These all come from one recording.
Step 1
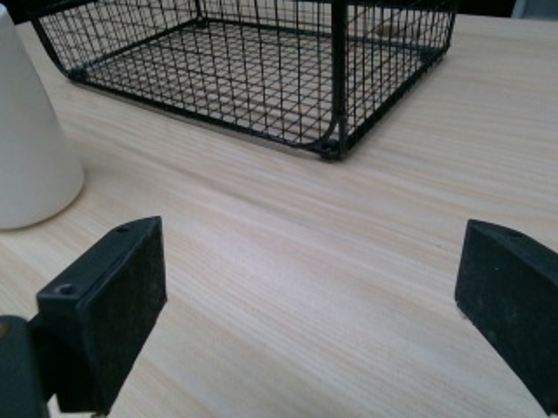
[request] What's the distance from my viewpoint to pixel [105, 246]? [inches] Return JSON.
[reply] {"estimate_in": 3.0}
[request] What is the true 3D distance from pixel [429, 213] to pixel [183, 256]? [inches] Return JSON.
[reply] {"estimate_in": 5.1}
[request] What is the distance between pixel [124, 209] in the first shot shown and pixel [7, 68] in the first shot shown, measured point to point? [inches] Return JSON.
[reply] {"estimate_in": 3.5}
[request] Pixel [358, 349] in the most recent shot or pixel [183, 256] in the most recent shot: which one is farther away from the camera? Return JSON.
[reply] {"estimate": "pixel [183, 256] in the most recent shot"}
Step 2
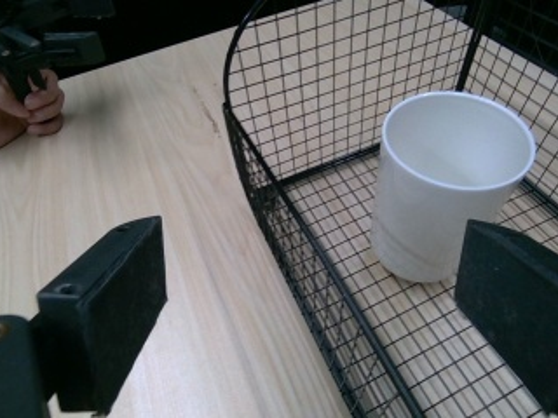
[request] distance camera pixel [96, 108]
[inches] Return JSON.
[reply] {"estimate_in": 16.7}
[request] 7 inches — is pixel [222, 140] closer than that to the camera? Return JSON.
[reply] {"estimate": false}
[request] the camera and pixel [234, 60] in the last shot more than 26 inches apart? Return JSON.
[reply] {"estimate": false}
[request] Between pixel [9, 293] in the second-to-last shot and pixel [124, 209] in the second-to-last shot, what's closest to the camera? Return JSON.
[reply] {"estimate": "pixel [9, 293] in the second-to-last shot"}
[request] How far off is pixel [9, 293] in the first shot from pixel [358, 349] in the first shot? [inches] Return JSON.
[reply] {"estimate_in": 6.6}
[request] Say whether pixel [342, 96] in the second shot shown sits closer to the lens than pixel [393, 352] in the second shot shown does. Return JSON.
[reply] {"estimate": false}
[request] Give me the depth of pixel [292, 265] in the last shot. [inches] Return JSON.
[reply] {"estimate_in": 10.9}
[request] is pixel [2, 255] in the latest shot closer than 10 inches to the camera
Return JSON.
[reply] {"estimate": false}
